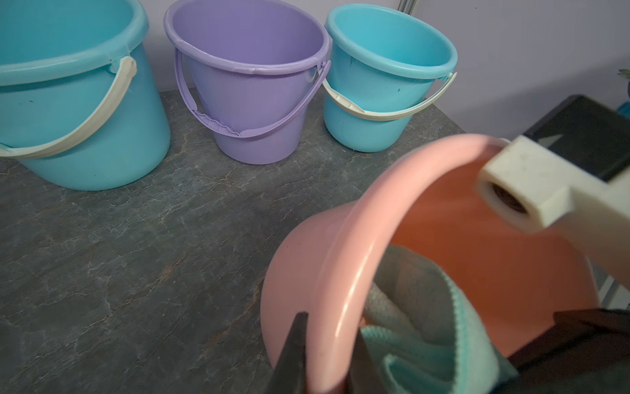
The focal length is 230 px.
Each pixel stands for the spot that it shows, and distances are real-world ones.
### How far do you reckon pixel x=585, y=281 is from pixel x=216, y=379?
Just about 30.4cm.

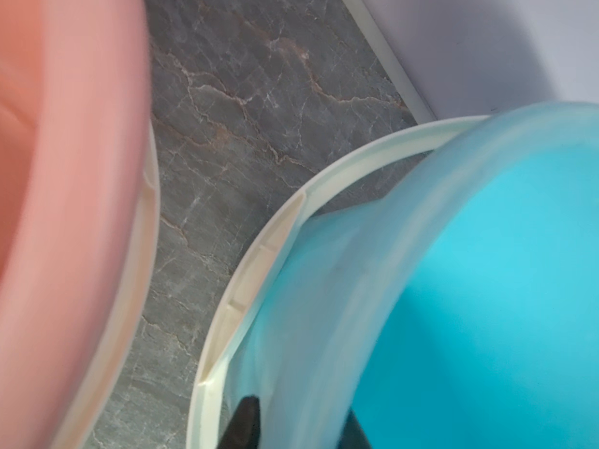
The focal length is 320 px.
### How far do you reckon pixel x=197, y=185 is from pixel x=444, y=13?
Just about 22.8cm.

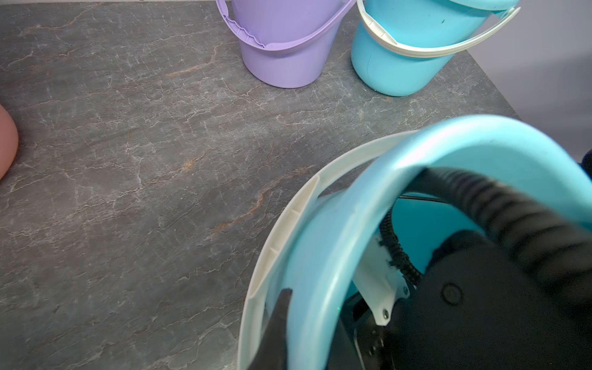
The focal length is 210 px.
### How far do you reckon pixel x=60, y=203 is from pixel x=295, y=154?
Just about 30.4cm.

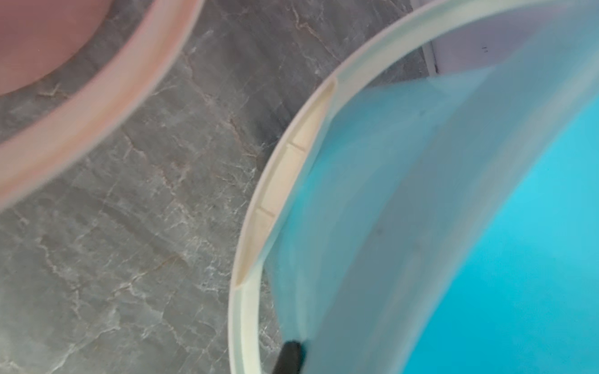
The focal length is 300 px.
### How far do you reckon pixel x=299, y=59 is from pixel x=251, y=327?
Just about 17.9cm.

